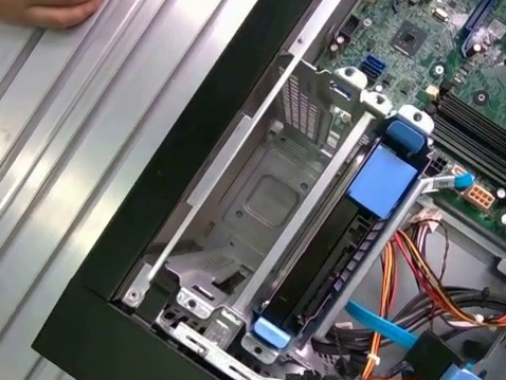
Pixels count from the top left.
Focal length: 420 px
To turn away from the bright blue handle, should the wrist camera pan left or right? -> left
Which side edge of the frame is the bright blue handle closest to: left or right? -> right
